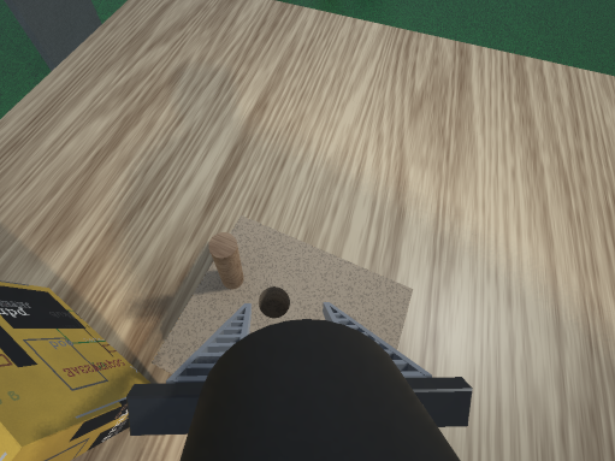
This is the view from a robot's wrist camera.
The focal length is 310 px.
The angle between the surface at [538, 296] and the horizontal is 0 deg.
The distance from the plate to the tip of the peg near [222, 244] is 2.6 in.
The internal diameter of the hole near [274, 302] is 1.0 in.
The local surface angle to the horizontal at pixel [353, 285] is 0 deg.
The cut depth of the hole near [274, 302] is 1.6 in.
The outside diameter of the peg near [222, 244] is 0.7 in.
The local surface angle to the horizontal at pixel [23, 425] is 78 deg.
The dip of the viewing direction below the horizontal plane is 62 deg.
